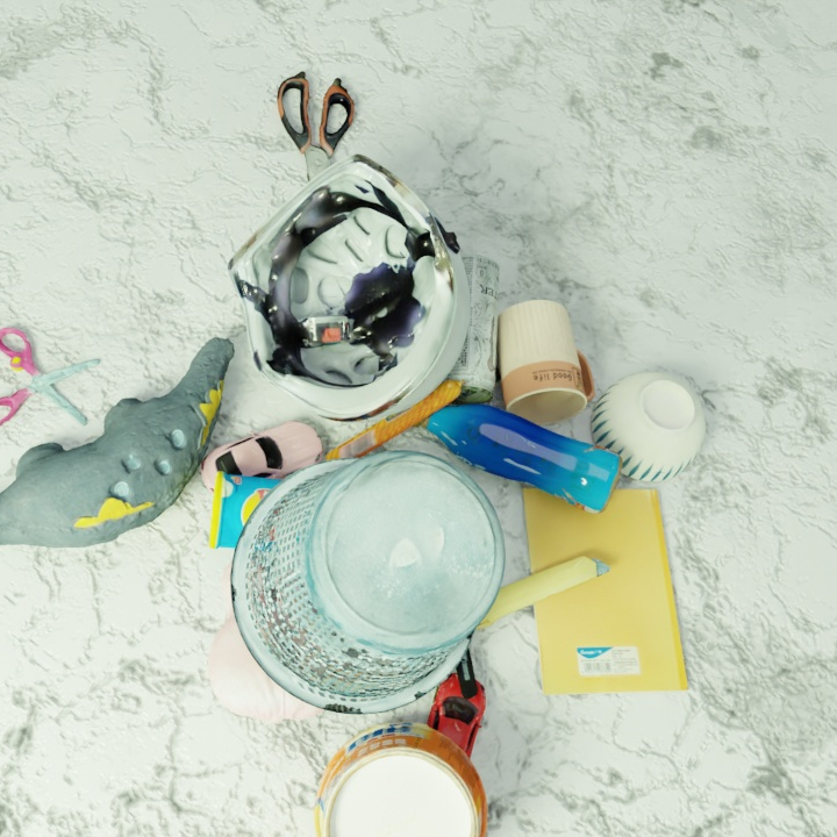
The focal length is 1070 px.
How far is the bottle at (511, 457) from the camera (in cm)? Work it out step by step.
Edge pixels: (430, 416), (613, 487)
Real span: about 19.5 cm
Span in the image = sqrt((613 - 430)^2 + (487 - 416)^2) = 196 px
Distance from the camera = focal length * real span / span in the image = 1070 * 19.5 / 196 = 106.5 cm
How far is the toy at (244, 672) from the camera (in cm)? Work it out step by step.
Edge pixels: (227, 615), (316, 715)
Real span: about 12.1 cm
Span in the image = sqrt((316 - 227)^2 + (715 - 615)^2) = 134 px
Distance from the camera = focal length * real span / span in the image = 1070 * 12.1 / 134 = 96.6 cm
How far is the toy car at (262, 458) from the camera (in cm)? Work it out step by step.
Edge pixels: (202, 480), (319, 437)
Real span: about 12.1 cm
Span in the image = sqrt((319 - 202)^2 + (480 - 437)^2) = 125 px
Distance from the camera = focal length * real span / span in the image = 1070 * 12.1 / 125 = 103.6 cm
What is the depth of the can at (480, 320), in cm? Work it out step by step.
Edge pixels: (476, 256), (471, 403)
Real span: about 15.1 cm
Span in the image = sqrt((476 - 471)^2 + (403 - 256)^2) = 147 px
Distance from the camera = focal length * real span / span in the image = 1070 * 15.1 / 147 = 109.9 cm
